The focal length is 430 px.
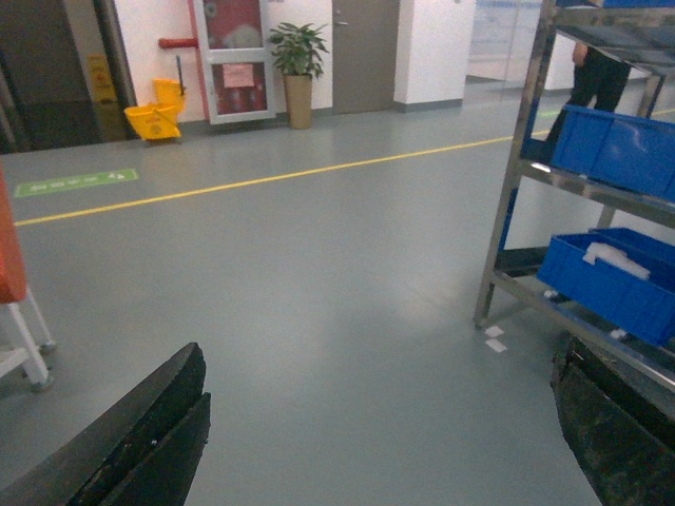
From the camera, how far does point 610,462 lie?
8.4cm

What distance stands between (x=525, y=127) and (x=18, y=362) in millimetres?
1704

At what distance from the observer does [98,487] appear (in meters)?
0.064

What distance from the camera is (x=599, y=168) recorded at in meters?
1.190

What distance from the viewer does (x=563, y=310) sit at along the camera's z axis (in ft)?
4.493

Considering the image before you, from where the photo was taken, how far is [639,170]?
1106 mm

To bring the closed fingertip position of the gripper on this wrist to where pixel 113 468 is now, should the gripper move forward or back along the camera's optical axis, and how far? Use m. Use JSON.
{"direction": "back", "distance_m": 0.033}

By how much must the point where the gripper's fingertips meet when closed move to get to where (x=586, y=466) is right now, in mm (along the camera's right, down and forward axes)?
(44, 22, -7)

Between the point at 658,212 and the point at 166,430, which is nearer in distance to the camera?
the point at 166,430

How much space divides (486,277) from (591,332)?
40.0cm

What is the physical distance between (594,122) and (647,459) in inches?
53.30

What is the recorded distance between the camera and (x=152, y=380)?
0.273 feet

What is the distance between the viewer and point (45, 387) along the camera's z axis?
54.76 inches

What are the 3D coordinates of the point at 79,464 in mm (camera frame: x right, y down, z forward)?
(-41, 31, 65)

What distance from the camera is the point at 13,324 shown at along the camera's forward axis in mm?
1269

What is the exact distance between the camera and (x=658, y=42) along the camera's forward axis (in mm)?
1141

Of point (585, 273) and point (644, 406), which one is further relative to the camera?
point (585, 273)

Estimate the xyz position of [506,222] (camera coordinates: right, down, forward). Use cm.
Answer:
(54.4, -13.7, 146.5)

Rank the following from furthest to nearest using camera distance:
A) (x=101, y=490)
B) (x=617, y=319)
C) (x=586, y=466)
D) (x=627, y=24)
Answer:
(x=617, y=319), (x=627, y=24), (x=586, y=466), (x=101, y=490)

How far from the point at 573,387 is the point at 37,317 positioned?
5.863ft

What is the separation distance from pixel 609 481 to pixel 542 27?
135.6cm

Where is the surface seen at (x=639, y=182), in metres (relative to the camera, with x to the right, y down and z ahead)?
(0.759, -0.209, 1.108)

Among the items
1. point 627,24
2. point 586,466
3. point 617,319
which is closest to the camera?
point 586,466

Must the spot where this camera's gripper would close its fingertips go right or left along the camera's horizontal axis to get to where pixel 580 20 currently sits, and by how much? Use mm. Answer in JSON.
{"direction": "right", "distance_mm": 596}

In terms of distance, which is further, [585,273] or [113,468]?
[585,273]

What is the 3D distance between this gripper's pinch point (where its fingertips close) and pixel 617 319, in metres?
1.462

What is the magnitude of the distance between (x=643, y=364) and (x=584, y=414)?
1333 mm
